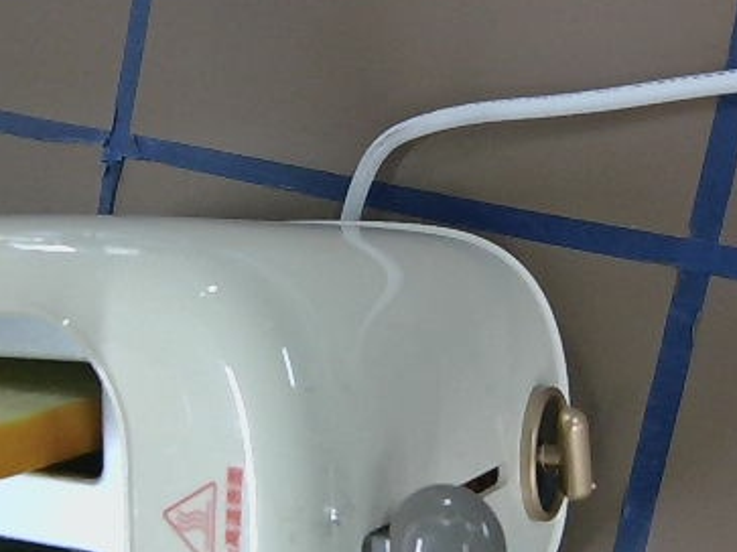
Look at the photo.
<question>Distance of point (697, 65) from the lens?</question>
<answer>0.296 m</answer>
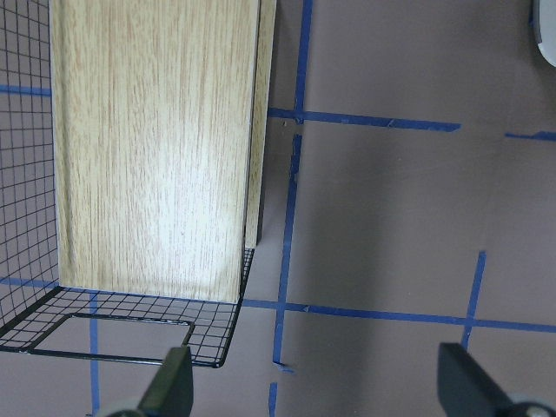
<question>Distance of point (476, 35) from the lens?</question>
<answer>0.439 m</answer>
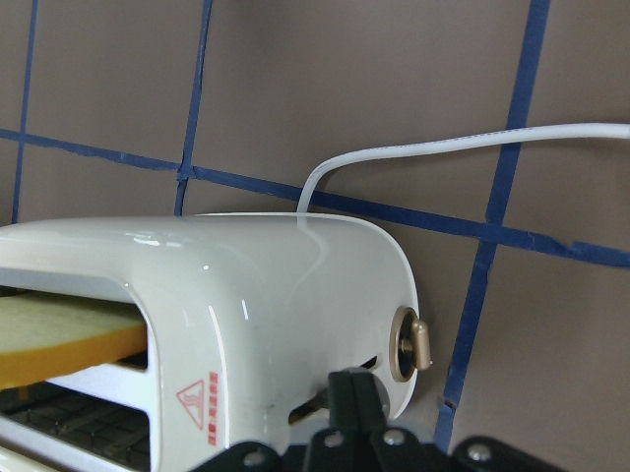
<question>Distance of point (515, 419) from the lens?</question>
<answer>0.257 m</answer>
